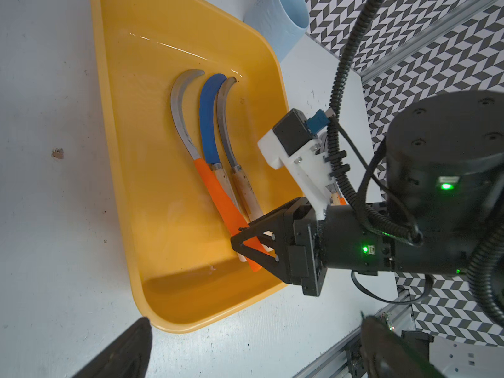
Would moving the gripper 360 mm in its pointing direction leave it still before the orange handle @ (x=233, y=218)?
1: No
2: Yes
1

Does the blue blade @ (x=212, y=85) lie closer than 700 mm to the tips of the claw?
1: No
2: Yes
2

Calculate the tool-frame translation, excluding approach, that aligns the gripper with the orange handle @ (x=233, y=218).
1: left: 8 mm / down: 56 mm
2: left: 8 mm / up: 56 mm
1

